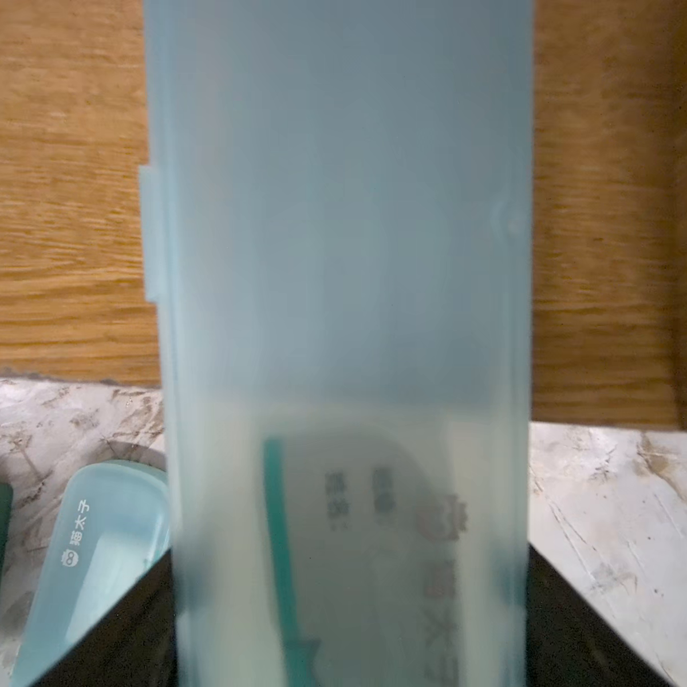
Where's the light blue case at pixel <111, 533> relative to the claw, left or right?
left
How far does the hand have to reach forward to get level with the light blue case at pixel <111, 533> in meters? A rough figure will do. Digits only.
0.10
